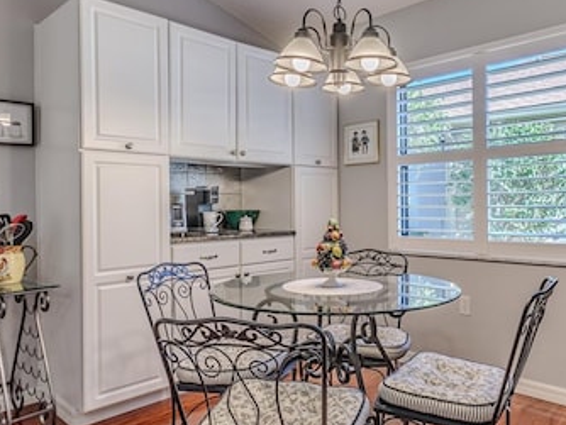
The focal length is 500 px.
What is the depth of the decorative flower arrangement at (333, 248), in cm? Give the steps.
Edge pixels: (331, 219), (330, 270)
Real size ≈ 21.8 cm
Size in pixels = √((331 - 330)² + (270 - 219)²) = 51 px
Depth = focal length · real size / size in pixels = 500 · 21.8 / 51 = 213.7 cm
